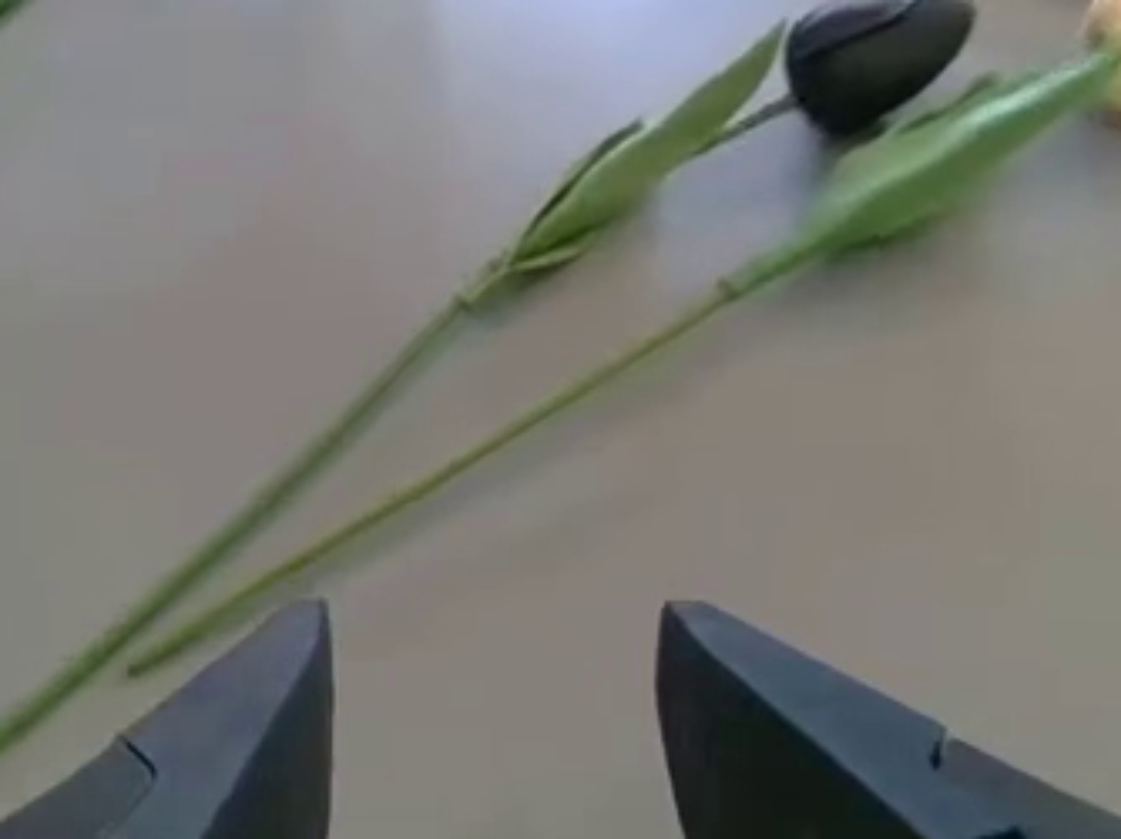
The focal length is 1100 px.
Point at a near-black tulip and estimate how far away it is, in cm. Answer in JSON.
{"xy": [870, 52], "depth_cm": 28.1}
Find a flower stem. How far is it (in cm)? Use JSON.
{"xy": [787, 260], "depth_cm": 26.4}
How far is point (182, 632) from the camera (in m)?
0.253
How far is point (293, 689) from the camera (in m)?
0.082
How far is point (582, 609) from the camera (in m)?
0.229
